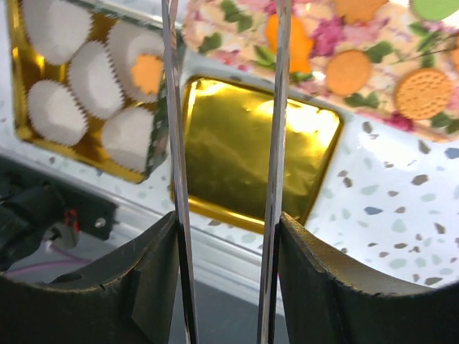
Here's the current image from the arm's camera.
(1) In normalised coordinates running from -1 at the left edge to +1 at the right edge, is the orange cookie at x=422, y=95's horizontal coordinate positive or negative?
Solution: Positive
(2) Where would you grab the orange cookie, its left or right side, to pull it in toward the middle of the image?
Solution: Left
